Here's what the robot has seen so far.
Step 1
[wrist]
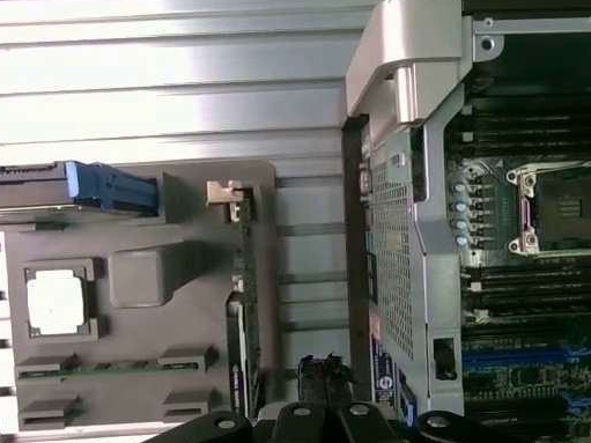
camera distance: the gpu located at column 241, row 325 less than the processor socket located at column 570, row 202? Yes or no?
Yes
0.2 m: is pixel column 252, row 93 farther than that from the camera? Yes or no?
Yes
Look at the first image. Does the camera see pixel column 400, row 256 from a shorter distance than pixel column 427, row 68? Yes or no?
No
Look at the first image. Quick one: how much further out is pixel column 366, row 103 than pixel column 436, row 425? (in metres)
0.189
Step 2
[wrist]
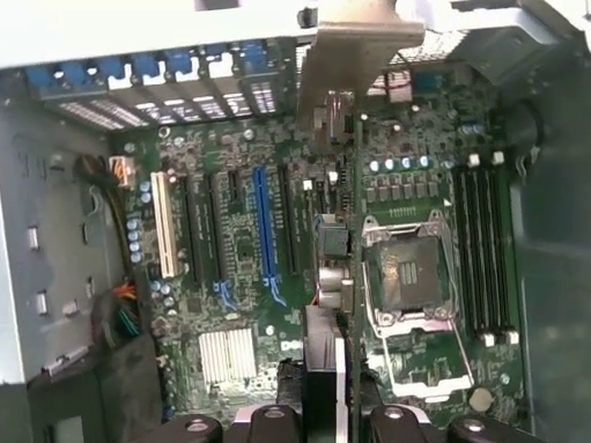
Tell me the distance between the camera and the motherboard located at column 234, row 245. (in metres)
0.381
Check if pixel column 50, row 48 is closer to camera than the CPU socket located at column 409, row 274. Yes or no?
Yes
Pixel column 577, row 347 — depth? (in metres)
0.296
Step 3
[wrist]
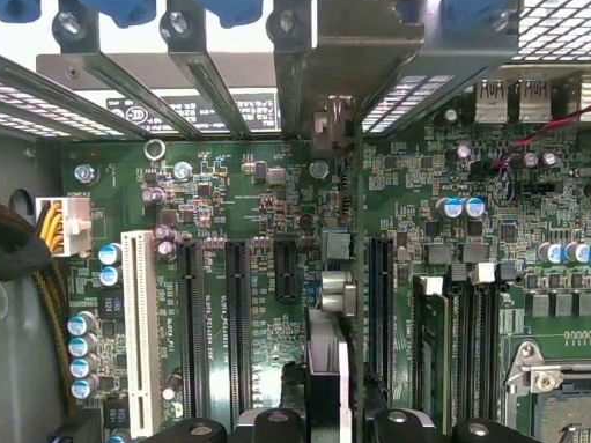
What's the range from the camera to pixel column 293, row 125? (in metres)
0.171
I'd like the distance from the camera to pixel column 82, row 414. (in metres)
0.191
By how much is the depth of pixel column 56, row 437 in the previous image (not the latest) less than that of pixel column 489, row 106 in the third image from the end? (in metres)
0.103
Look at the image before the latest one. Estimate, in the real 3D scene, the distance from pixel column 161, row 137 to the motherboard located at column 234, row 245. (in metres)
0.109
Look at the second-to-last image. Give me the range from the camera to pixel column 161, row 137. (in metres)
0.383
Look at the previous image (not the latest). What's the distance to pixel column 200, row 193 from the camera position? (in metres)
0.381
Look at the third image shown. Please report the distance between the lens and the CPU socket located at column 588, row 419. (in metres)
0.199
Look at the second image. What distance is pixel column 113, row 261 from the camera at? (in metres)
0.367
